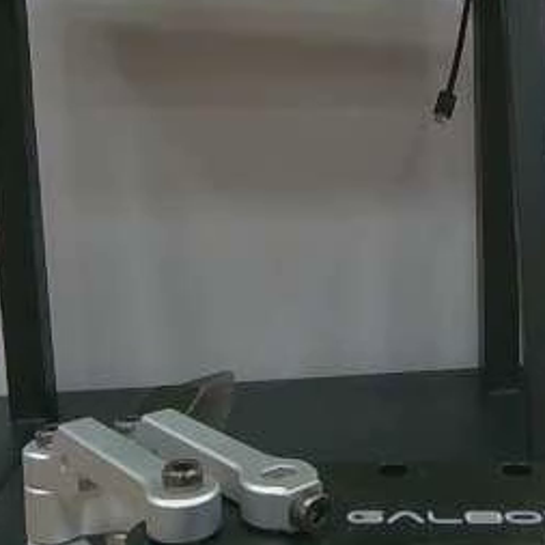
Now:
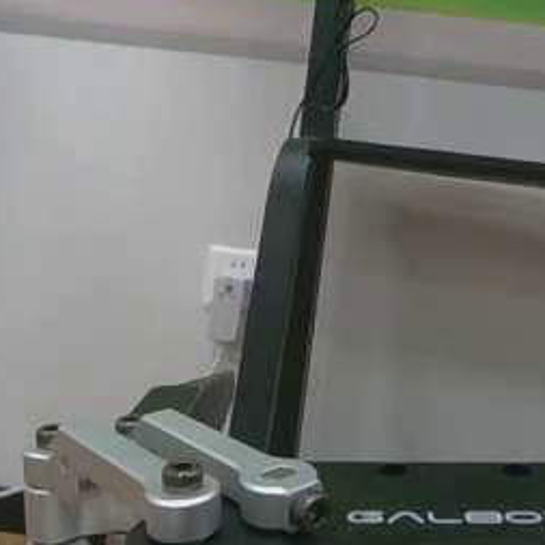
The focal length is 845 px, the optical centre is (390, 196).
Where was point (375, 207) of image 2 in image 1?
[87, 31]
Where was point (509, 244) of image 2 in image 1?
[250, 51]
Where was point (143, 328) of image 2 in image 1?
out of view
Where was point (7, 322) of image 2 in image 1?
out of view
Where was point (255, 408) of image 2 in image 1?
out of view
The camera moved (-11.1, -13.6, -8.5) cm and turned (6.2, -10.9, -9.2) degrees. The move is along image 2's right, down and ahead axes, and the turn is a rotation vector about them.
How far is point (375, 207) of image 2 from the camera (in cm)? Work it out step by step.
Same point in image 1: (87, 31)
Lens distortion: small
Corrected for the turn = (87, 31) rotated by (-6.2, 10.9, 9.2) degrees = (283, 99)
Parallax in y = 99 - 207 = -108 px
Pixels from centre = 99 - 196 = -97 px
Depth = (focal length * move down - pixels from centre * move ahead) / parallax = (845 * (-13.6) - (-97) * (-8.5)) / (-108) = (-11492 - 824.5) / (-108) = -12316.5 / (-108) = 114.0 cm
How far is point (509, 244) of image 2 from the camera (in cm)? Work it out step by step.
Same point in image 1: (250, 51)
Lens distortion: small
Corrected for the turn = (250, 51) rotated by (-6.2, 10.9, 9.2) degrees = (429, 138)
Parallax in y = 138 - 244 = -106 px
Pixels from centre = 138 - 196 = -58 px
Depth = (focal length * move down - pixels from centre * move ahead) / parallax = (845 * (-13.6) - (-58) * (-8.5)) / (-106) = (-11492 - 493) / (-106) = -11985 / (-106) = 113.1 cm
